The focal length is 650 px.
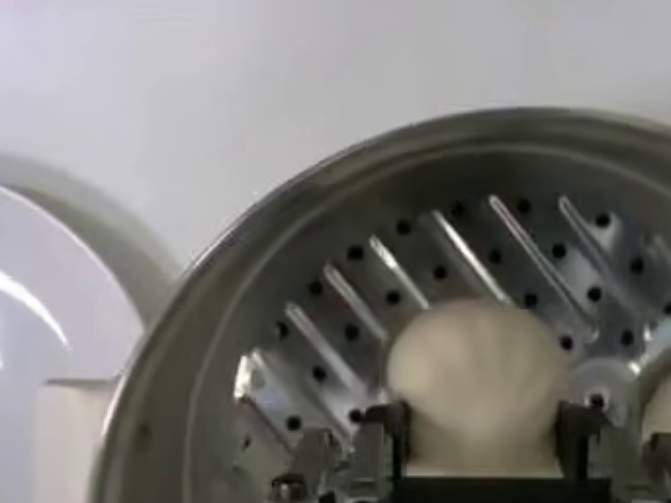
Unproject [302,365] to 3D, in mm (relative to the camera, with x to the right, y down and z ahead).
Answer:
(-13, 49, 283)

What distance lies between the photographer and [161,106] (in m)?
0.43

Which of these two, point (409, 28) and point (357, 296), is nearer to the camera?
point (357, 296)

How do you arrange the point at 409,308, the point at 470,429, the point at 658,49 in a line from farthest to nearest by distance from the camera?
the point at 658,49, the point at 409,308, the point at 470,429

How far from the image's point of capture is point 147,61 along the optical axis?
0.43 meters

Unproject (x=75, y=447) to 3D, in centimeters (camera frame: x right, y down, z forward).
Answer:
(-8.9, 6.8, 24.2)

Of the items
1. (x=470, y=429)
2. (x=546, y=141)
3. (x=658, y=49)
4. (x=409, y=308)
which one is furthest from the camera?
(x=658, y=49)

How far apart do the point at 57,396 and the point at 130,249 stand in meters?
0.21

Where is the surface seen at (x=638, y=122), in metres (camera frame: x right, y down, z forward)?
(0.097, -0.042, 0.195)

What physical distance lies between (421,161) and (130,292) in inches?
9.94

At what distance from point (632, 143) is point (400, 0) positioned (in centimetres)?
24.7

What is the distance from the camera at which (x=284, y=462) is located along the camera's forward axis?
0.938ft

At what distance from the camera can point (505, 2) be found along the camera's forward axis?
0.41 m

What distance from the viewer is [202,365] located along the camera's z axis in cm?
27.3

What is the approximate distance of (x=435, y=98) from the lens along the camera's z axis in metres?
0.42

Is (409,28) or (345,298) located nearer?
(345,298)

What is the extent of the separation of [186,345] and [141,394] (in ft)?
0.09

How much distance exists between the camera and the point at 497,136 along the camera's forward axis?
0.735 feet

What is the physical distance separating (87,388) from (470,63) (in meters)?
0.30

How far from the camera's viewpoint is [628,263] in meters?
0.26

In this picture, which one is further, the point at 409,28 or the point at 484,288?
the point at 409,28

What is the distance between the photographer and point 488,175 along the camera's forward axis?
268 mm

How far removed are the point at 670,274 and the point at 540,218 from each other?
2.47 inches
